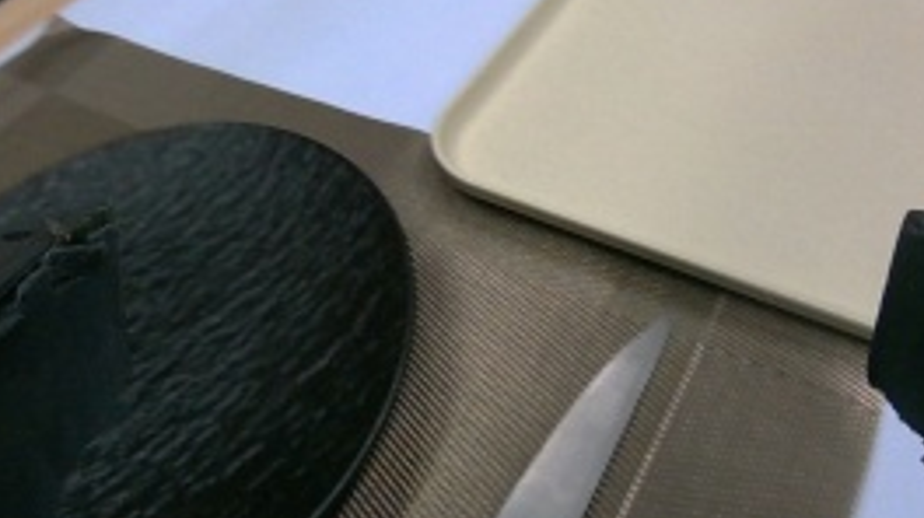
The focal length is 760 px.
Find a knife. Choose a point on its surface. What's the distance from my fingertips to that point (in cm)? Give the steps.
Where the fingertips would meet: at (491, 257), depth ≈ 11.4 cm
Knife: at (544, 512), depth ≈ 21.2 cm
Forward = object depth - fingertip depth = 21.2 - 11.4 = 9.8 cm
Right of the fingertips ≈ 2.3 cm
Down from the fingertips ≈ 7.8 cm
Distance = √(forward² + right² + down²) = √(9.8² + 2.3² + 7.8²) = 12.7 cm
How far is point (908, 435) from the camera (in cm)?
21.0
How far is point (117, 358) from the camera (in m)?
0.08
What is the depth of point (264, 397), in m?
0.24
